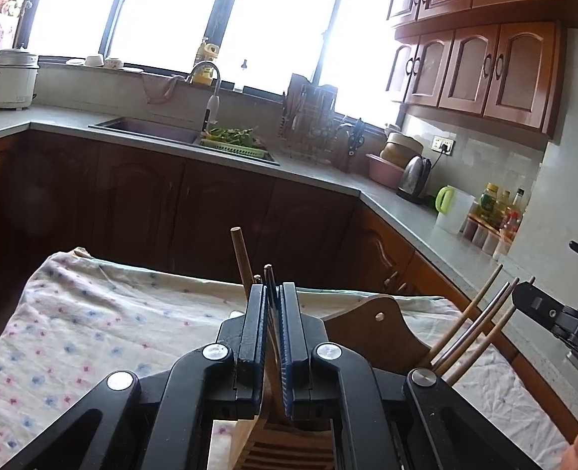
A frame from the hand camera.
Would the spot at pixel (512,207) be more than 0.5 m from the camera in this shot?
yes
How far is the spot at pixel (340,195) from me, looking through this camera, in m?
1.24
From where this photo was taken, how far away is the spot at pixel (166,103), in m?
1.41
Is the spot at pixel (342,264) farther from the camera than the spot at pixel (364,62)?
no
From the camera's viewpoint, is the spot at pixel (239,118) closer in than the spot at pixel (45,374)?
no
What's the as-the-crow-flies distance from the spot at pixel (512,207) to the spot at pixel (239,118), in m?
1.38
